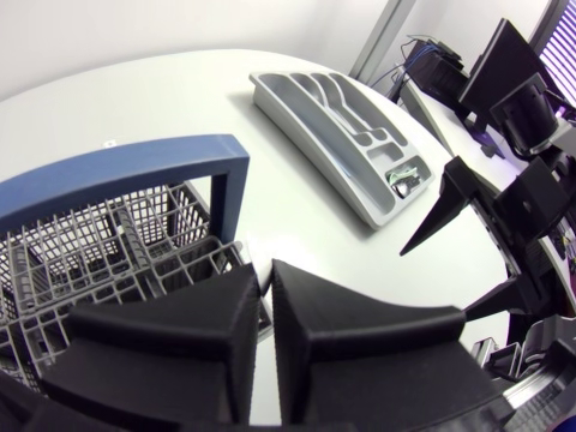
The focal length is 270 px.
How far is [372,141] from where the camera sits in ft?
1.591

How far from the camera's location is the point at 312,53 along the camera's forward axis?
0.906 meters

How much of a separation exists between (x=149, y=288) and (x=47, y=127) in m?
0.384

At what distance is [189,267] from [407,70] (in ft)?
4.509

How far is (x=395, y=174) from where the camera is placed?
507mm

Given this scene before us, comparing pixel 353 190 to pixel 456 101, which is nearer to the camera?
pixel 353 190

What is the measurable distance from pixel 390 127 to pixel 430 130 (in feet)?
1.735

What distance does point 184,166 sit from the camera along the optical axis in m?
0.090

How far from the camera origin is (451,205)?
201 mm

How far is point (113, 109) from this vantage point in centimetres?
36.4

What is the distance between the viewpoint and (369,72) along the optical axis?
0.782 m

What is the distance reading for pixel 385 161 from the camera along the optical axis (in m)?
0.527

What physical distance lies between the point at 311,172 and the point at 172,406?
42.6 cm

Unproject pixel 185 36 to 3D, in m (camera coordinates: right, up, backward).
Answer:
(-0.246, 0.439, -0.527)

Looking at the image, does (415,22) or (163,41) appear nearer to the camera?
(163,41)

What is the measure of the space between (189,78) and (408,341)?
0.579m

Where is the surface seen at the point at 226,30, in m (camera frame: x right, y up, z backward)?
(-0.158, 0.495, -0.592)

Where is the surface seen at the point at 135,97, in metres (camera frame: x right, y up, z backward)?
(-0.272, 0.209, -0.397)

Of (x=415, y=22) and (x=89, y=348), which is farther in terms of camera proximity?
(x=415, y=22)

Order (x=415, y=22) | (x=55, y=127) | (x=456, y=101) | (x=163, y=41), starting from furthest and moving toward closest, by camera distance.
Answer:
(x=415, y=22) > (x=456, y=101) > (x=163, y=41) > (x=55, y=127)

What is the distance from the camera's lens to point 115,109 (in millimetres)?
367

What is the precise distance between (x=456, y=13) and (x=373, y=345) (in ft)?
7.506

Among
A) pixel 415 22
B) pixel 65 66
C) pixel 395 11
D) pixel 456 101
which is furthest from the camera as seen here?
pixel 415 22
